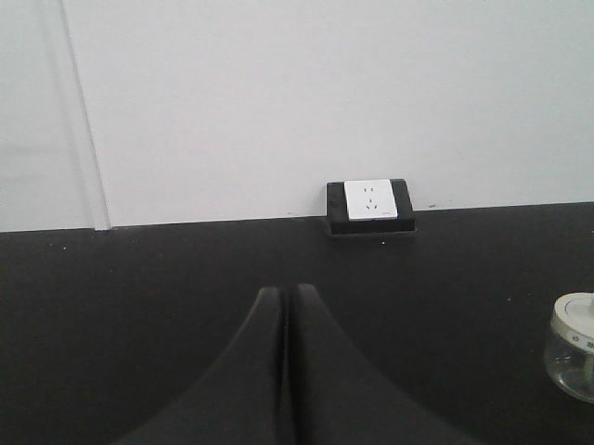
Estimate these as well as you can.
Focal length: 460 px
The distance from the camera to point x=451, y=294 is 61.4 cm.
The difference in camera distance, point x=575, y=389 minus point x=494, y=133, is -40.3 cm.
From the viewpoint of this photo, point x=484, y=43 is 77.0 cm away.
